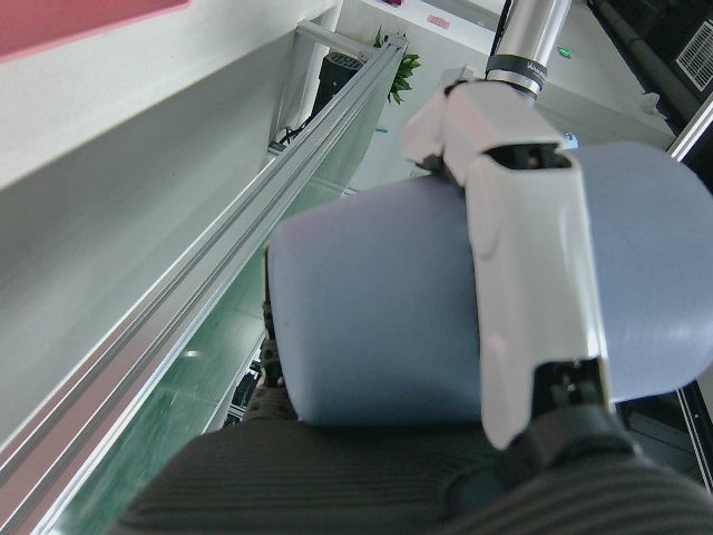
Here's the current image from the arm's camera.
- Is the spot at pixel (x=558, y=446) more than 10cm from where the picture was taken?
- No
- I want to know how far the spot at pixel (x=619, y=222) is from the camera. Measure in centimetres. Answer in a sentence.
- Seen from the camera, the spot at pixel (x=619, y=222) lies at a depth of 10.5cm.
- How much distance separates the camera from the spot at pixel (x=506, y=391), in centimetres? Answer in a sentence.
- The spot at pixel (x=506, y=391) lies at roughly 7.4cm from the camera.
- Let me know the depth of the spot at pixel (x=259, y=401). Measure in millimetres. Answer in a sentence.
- Looking through the camera, the spot at pixel (x=259, y=401) is about 131mm away.
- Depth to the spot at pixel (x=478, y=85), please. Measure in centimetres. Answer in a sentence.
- In camera coordinates, the spot at pixel (x=478, y=85) has a depth of 10.2cm.
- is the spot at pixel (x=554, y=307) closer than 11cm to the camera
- Yes
